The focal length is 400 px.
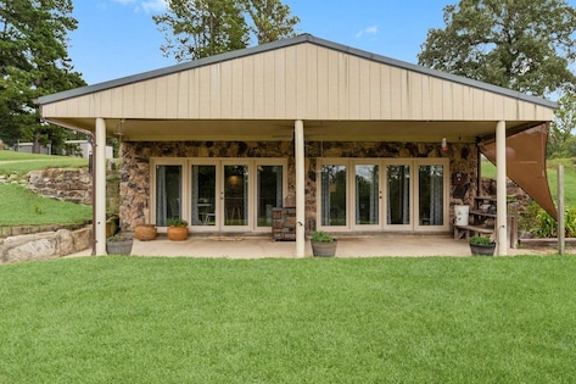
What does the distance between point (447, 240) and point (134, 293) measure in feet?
21.0

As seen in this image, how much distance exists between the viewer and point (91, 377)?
264 centimetres

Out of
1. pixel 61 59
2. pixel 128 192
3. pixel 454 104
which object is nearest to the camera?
pixel 454 104

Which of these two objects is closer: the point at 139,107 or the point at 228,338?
the point at 228,338

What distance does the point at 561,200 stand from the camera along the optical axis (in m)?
6.12

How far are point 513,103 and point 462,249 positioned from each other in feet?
9.00

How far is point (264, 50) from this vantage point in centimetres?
599

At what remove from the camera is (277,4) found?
2223 centimetres

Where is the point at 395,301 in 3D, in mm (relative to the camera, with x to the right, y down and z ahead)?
(1091, 1111, 4035)

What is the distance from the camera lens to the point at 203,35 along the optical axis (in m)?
22.2

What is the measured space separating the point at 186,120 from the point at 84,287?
2833 mm

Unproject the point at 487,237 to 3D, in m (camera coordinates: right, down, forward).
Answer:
(3.47, 0.78, 6.83)

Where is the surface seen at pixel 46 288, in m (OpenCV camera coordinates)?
(-2.66, 1.07, 4.60)

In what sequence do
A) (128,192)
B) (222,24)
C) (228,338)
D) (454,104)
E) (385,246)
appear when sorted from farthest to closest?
(222,24) → (128,192) → (385,246) → (454,104) → (228,338)

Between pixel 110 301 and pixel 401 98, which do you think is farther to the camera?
pixel 401 98

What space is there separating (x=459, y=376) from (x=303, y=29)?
22.5m

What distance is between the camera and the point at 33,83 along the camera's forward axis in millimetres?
25279

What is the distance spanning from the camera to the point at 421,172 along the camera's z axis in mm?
9251

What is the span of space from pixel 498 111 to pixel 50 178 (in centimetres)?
966

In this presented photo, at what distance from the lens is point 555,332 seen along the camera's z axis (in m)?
3.20

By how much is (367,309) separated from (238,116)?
349 centimetres

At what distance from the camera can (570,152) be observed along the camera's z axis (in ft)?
87.4

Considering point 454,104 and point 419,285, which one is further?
point 454,104
